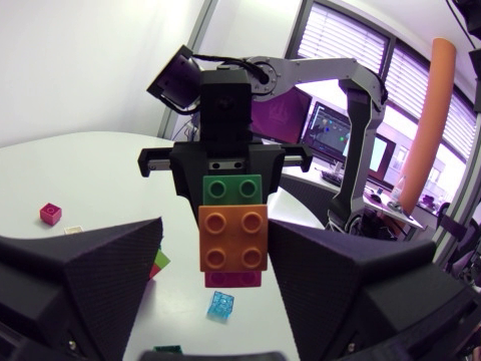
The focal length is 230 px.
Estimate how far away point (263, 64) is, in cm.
27.3
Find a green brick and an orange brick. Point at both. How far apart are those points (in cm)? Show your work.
Green brick: at (228, 190), depth ≈ 12.1 cm
Orange brick: at (233, 225), depth ≈ 10.2 cm
Gap across the image ≈ 1.4 cm
Depth gap = 12.1 − 10.2 = 1.9 cm
Total distance = √(gap across the image² + depth gap²) = √(1.4² + 1.9²) = 2.4 cm
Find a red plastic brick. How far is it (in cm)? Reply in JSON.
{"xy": [51, 211], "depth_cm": 33.1}
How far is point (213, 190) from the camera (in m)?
0.121
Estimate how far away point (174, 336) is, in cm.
22.6
